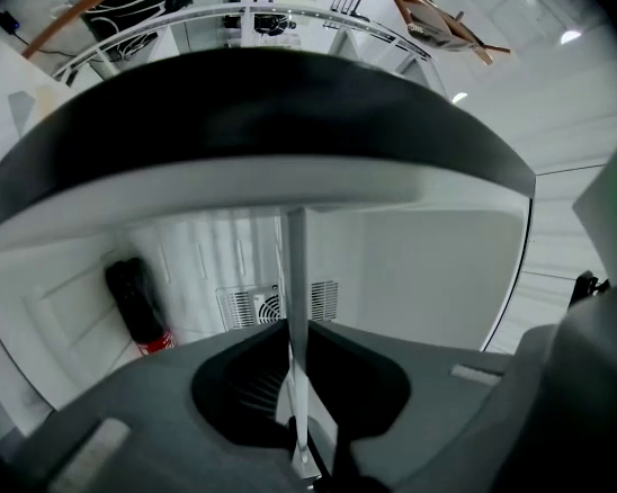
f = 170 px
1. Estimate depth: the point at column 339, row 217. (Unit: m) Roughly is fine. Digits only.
0.26
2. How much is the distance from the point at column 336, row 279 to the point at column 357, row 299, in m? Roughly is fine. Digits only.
0.07
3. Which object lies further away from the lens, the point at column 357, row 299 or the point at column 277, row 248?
point at column 357, row 299
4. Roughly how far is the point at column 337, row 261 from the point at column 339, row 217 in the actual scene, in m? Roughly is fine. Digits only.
0.07
